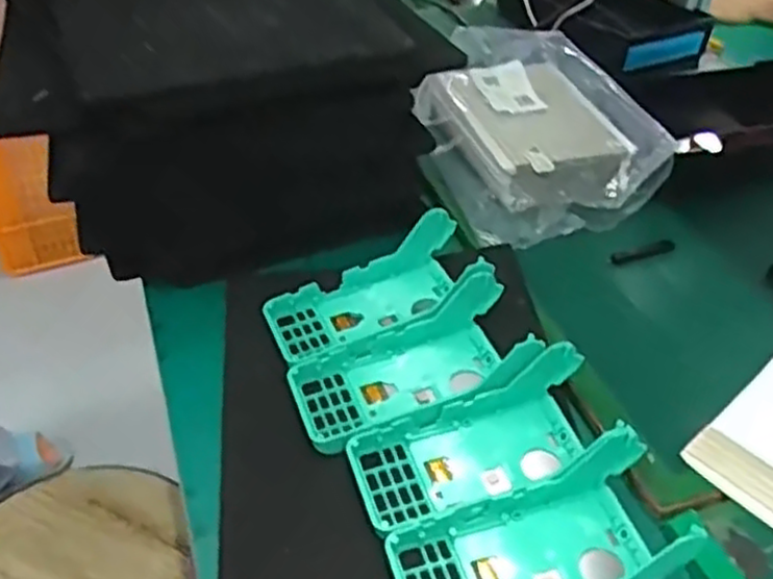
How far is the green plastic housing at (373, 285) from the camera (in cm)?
60.9
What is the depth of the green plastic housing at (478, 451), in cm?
50.6
